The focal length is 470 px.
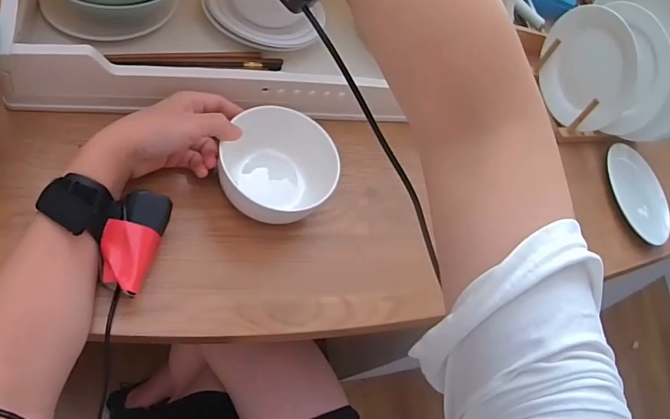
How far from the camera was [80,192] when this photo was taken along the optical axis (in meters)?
0.290

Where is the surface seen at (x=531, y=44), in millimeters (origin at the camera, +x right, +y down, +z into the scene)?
(334, -242, 690)

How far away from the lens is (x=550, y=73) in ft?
2.140

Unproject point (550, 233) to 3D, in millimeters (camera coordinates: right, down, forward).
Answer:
(94, 14, 189)

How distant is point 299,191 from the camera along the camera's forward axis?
0.419 metres

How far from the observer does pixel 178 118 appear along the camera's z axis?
32.4cm

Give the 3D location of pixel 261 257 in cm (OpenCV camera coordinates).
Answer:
(-6.0, 4.0, 39.1)

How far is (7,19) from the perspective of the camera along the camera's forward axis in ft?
0.995

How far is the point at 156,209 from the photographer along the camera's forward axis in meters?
0.326

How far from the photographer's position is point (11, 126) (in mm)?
344

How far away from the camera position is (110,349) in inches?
35.46

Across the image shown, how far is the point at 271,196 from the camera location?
1.335ft

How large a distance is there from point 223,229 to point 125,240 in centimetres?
10.0
